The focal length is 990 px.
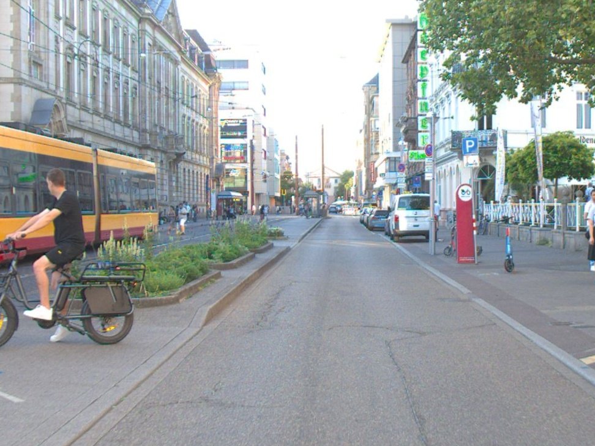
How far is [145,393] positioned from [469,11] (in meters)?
18.7

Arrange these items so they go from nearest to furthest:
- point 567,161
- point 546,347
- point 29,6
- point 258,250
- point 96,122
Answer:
1. point 546,347
2. point 258,250
3. point 567,161
4. point 29,6
5. point 96,122

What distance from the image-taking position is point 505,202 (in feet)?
147

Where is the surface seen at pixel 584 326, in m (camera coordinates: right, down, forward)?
(3.81, 1.31, 12.95)

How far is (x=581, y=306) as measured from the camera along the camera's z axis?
49.8ft

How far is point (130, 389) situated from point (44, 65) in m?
50.7

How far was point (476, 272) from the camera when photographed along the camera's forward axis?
76.8ft

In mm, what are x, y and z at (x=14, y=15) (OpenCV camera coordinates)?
(-14651, -10289, 52258)

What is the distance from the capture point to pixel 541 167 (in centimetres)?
3523

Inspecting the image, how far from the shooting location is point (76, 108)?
6458 centimetres

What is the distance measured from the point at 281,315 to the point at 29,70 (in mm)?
42755

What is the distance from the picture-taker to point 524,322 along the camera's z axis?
44.1 ft

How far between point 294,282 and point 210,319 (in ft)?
24.7

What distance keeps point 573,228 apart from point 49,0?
3519 centimetres

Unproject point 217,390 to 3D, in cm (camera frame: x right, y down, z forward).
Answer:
(-68, 137, 859)

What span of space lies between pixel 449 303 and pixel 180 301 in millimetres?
4541

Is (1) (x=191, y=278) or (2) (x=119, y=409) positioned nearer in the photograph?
(2) (x=119, y=409)

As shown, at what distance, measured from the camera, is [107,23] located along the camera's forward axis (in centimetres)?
7430

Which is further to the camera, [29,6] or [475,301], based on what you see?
[29,6]

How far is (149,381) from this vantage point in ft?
29.9

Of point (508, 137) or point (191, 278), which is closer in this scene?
point (191, 278)

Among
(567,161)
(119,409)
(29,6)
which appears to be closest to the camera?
(119,409)

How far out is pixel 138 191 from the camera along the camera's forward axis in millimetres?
39677
